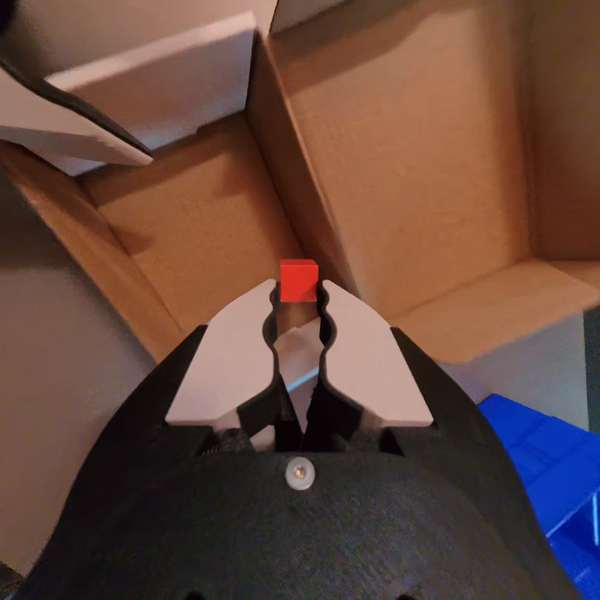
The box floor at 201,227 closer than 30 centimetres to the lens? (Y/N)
Y
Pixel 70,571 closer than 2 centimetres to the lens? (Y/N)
N
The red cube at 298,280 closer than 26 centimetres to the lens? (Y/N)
Y
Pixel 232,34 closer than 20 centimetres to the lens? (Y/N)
Y
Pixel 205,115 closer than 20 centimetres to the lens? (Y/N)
Y
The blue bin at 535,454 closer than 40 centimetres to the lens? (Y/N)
Y
